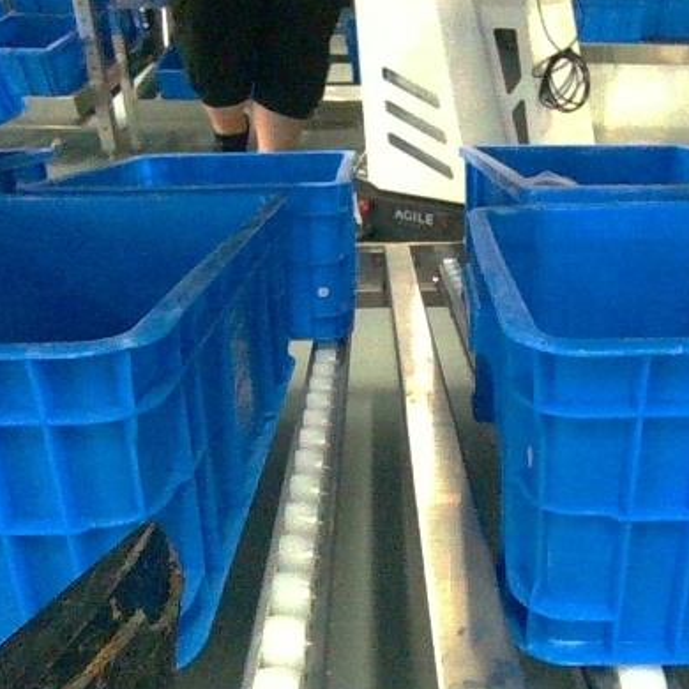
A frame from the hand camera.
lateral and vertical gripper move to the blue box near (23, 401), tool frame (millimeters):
left: 154 / down: 74
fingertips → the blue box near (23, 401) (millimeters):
230
